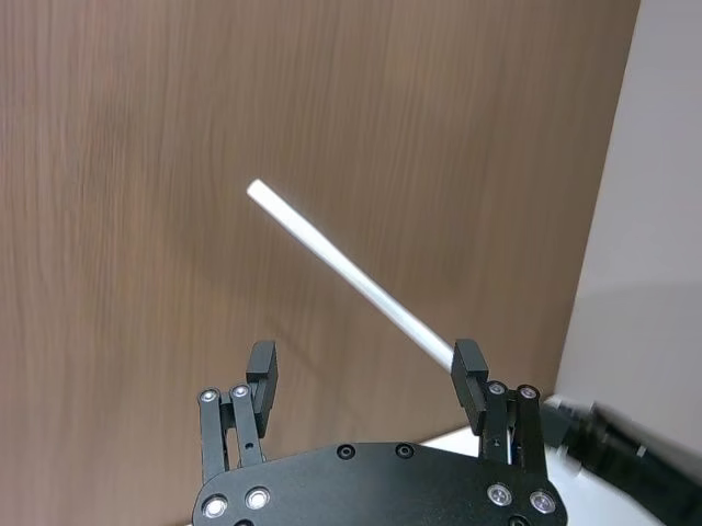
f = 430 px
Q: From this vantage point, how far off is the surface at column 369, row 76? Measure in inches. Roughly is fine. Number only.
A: 15
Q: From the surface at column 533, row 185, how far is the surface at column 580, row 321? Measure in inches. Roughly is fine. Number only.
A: 11
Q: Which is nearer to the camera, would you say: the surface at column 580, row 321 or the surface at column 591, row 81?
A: surface at column 591, row 81
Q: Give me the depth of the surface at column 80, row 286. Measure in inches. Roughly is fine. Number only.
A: 12
